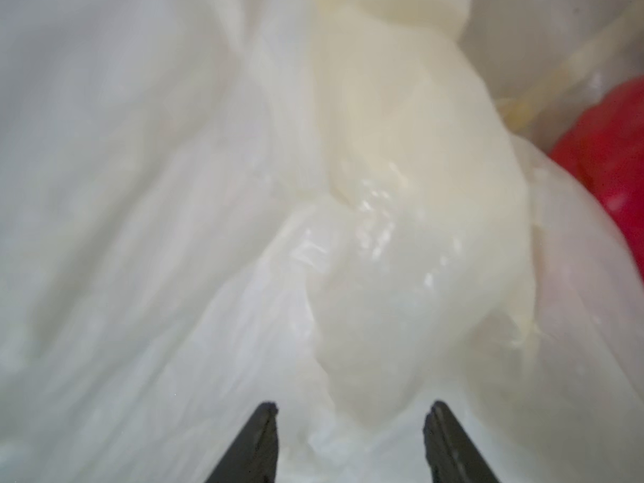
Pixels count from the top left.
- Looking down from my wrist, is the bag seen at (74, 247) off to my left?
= Yes.
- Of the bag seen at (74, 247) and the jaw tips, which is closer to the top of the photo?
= The bag seen at (74, 247).
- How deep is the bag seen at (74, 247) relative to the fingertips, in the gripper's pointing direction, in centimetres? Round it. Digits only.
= 9
